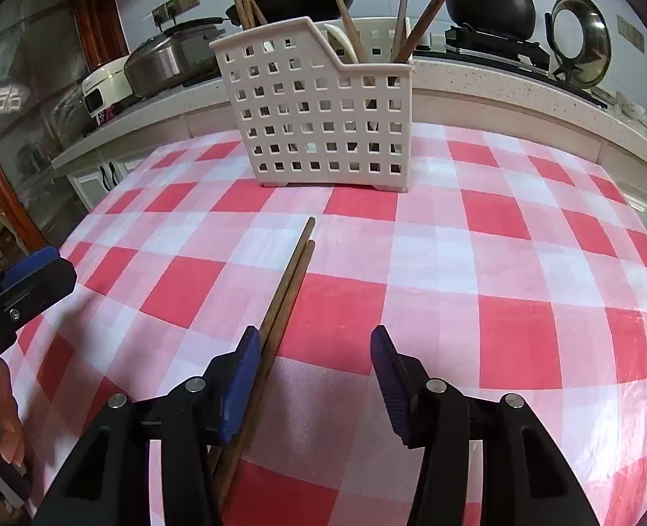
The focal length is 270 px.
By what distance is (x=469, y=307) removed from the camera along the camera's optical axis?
139mm

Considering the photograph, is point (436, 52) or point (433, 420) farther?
point (436, 52)

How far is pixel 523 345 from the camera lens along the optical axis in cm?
11.6

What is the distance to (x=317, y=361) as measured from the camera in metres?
0.13

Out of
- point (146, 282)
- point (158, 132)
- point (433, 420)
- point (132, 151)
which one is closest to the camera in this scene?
point (433, 420)

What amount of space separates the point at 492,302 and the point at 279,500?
15.4 centimetres

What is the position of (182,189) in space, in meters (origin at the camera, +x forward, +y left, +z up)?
(0.289, 0.168, 0.089)

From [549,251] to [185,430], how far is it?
237mm

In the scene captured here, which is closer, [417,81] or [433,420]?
[433,420]

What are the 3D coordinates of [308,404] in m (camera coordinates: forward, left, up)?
(0.117, 0.007, -0.067)

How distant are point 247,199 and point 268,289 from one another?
114 millimetres

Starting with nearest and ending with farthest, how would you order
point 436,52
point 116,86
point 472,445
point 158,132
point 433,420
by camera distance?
point 433,420, point 472,445, point 436,52, point 158,132, point 116,86

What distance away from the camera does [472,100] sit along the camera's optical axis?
27.2 centimetres

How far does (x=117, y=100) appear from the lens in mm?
662

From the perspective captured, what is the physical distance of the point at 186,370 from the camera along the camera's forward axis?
0.443ft

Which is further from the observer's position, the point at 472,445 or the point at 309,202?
the point at 309,202

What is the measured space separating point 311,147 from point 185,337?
171mm

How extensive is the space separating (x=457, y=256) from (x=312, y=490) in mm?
159

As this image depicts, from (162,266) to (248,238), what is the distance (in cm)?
7.9

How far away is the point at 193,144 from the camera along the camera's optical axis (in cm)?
40.7

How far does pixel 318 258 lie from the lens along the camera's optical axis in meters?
0.18

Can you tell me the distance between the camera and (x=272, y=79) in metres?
0.17

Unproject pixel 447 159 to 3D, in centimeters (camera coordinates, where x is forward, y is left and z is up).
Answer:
(25.4, -13.2, 10.9)
